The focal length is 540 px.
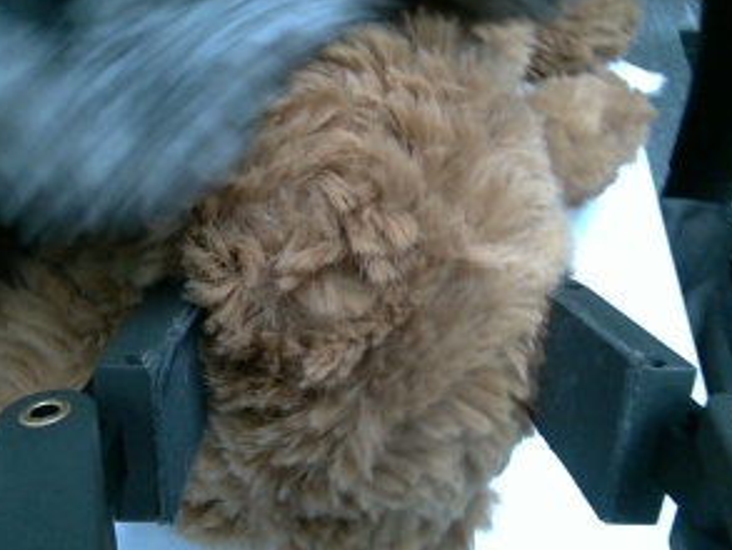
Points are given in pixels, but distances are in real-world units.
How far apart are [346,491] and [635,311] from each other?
152mm

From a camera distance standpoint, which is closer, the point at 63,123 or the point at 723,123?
the point at 63,123

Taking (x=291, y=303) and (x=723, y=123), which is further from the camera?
(x=723, y=123)

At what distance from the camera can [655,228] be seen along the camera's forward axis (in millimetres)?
218

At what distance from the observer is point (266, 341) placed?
0.260 ft

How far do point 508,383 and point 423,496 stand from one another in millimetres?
22

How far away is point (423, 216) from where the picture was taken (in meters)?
0.079

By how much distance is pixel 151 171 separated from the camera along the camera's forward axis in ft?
0.296

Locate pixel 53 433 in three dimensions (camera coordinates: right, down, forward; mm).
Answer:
(-35, 18, 58)

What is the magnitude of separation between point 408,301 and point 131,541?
13.2 cm

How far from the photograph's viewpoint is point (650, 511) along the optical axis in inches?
3.10

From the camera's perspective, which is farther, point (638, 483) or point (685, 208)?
point (685, 208)

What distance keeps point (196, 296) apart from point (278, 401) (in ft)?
0.065

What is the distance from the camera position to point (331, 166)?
0.252 ft

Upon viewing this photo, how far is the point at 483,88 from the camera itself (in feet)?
0.284

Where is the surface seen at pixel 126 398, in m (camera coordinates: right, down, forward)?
(-0.030, 0.016, 0.066)

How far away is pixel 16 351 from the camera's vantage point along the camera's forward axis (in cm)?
8.9

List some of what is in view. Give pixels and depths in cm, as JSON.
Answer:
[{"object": "brown fur", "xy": [375, 318], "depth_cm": 7.9}]
